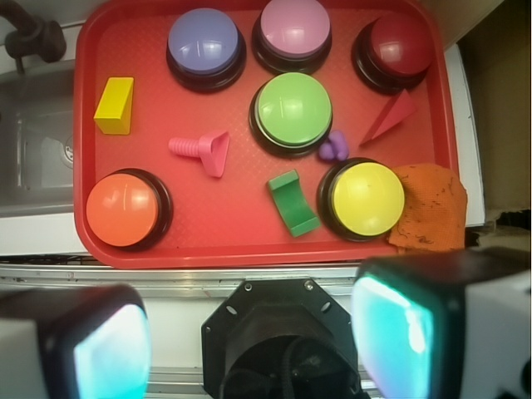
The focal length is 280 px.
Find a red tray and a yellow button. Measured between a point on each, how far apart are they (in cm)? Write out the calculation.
Red tray: pixel (226, 224), depth ≈ 30.1 cm
Yellow button: pixel (368, 194), depth ≈ 26.4 cm
Difference across the image ≈ 14.4 cm
Depth difference = 30.1 - 26.4 = 3.7 cm
Total distance = √(difference across the image² + depth difference²) = √(14.4² + 3.7²) = 14.9 cm
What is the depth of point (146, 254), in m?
0.287
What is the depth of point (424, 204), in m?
0.255
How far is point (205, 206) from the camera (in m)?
0.302
